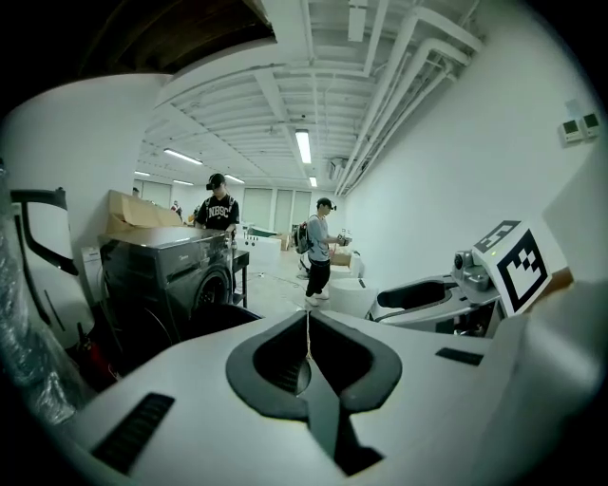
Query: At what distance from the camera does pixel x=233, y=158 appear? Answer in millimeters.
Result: 3636 mm from the camera.
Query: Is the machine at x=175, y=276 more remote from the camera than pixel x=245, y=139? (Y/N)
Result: N
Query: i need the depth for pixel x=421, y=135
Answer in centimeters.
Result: The depth is 102.9 cm.
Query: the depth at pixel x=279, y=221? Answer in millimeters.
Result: Approximately 5031 mm.
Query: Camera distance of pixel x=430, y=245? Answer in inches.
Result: 38.4 in, roughly.
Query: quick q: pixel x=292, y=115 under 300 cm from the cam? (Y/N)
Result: Y
